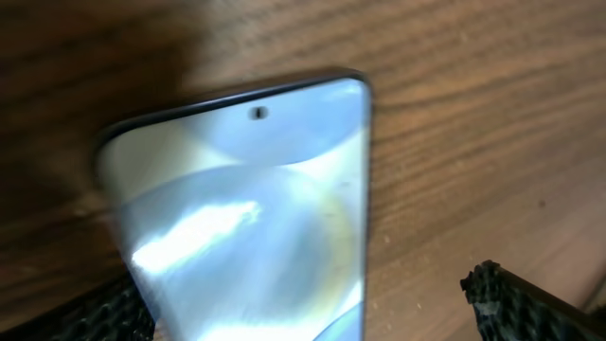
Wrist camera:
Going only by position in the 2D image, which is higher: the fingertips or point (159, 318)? the fingertips
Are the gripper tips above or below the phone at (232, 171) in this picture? below
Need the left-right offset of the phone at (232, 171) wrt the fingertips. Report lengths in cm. 2 centimeters to the left
